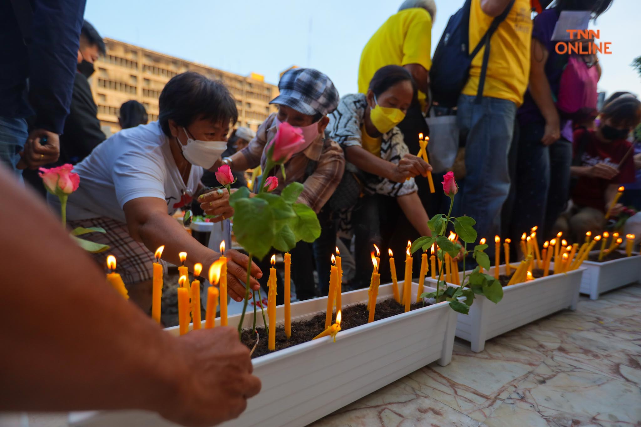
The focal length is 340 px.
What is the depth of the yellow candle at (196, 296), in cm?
63.7
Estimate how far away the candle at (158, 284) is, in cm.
63.1
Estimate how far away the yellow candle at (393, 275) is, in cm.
113.9
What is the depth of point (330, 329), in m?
0.71
